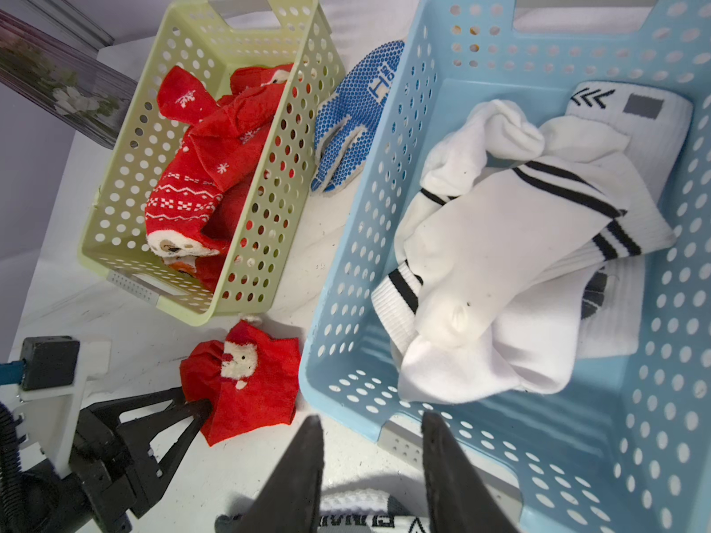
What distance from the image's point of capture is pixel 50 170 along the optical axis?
53.5 cm

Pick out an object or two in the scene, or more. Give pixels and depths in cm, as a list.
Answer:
- blue basket (709, 323): 14.4 cm

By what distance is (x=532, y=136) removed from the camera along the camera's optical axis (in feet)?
0.723

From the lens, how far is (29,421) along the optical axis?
22.3 cm

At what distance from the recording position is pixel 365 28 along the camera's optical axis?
1.108ft

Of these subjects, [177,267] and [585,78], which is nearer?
[585,78]

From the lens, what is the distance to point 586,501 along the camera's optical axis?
0.166m

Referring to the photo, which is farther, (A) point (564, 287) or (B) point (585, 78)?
(B) point (585, 78)

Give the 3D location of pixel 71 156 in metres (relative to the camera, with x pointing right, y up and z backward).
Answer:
(-0.488, 0.177, -0.536)

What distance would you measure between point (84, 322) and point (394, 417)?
47.8 centimetres

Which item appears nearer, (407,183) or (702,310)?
(702,310)

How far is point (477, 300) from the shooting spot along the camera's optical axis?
0.580 feet

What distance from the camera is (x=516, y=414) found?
0.225 metres

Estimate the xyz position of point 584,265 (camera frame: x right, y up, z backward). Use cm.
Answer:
(14.6, 0.1, -18.3)

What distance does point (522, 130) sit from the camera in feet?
0.726

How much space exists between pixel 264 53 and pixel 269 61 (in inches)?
0.43

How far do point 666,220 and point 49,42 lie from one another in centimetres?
63.1

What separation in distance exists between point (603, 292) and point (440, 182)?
12.9 cm
